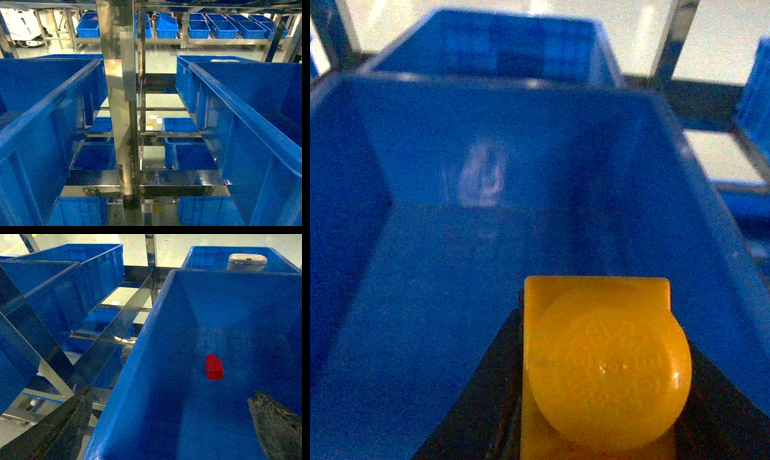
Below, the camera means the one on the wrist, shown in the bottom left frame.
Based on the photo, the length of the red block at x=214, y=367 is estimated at 6 cm.
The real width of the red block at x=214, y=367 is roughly 4 cm.
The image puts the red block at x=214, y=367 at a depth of 41 cm.
